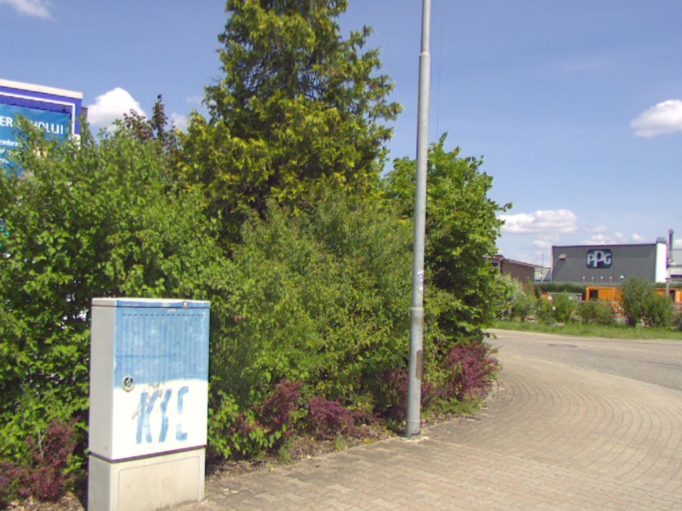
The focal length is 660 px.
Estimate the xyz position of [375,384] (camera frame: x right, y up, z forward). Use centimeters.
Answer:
(41, -152, 808)

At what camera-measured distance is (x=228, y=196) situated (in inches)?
361

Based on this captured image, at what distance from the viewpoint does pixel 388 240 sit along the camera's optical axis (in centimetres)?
787

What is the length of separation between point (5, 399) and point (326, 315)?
3.17m

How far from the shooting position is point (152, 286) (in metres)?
4.49

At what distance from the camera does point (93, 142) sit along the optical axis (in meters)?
5.01

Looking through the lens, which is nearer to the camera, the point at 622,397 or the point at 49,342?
the point at 49,342

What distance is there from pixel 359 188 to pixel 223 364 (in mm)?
3745

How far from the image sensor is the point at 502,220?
10.4 metres

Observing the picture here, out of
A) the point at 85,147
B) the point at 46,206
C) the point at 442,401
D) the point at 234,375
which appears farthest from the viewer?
the point at 442,401

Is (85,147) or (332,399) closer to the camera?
(85,147)

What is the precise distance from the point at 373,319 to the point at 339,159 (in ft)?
10.8

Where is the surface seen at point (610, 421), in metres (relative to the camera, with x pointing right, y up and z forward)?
(3.04, -1.83, 7.89)

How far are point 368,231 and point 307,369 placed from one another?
204 cm

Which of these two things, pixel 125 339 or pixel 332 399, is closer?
pixel 125 339

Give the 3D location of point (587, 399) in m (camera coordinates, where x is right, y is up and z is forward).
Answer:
(3.29, -1.88, 9.33)

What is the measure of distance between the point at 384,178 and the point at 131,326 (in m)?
7.75

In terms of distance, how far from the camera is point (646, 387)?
35.8 feet

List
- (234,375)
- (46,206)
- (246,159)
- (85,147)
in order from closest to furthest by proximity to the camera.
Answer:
(46,206), (85,147), (234,375), (246,159)

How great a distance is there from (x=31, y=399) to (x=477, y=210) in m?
7.19

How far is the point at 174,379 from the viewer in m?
4.19

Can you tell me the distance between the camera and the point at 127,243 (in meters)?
4.96

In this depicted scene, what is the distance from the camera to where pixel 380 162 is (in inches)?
490
